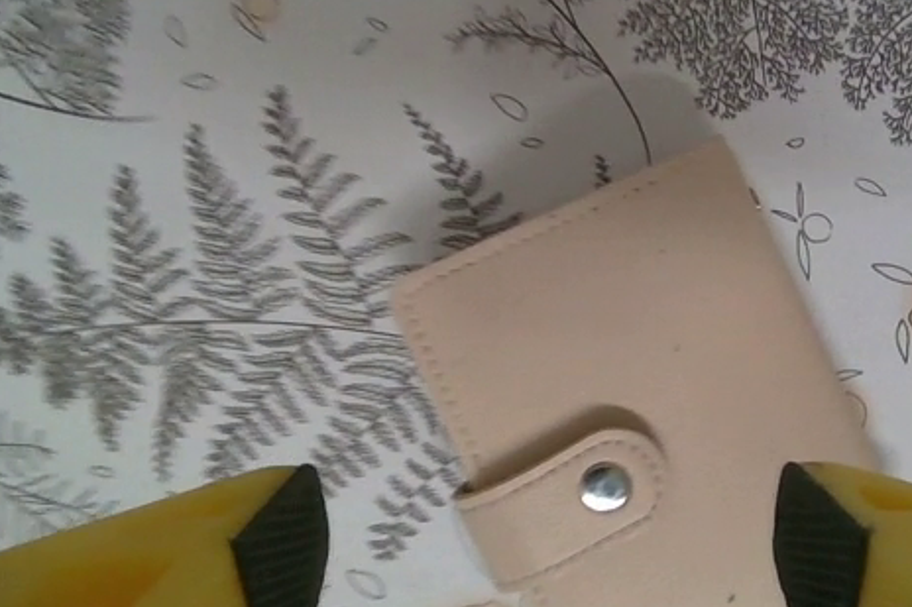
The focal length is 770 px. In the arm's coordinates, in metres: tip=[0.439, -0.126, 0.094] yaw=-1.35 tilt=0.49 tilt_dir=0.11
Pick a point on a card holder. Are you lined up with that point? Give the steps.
Card holder: at (645, 356)
Where the gripper would land: (531, 405)
Offset right in the picture ≈ 0.023 m
Offset up in the picture ≈ 0.009 m
Picture right, in the arm's axes = (cos(yaw), sin(yaw)) = (cos(-1.35), sin(-1.35)) = (0.219, -0.976)
Picture up, in the arm's axes = (-sin(yaw), cos(yaw)) = (0.976, 0.219)
Move = offset right · picture right + offset up · picture up = 0.023 · (0.219, -0.976) + 0.009 · (0.976, 0.219) = (0.014, -0.020) m
Goal = tip + move = (0.439, -0.126) + (0.014, -0.020) = (0.453, -0.146) m
Length of the move = √(0.014² + (-0.020)²) = 0.024 m
Lined up (within 0.02 m)? 0.024 ≥ 0.02, so no
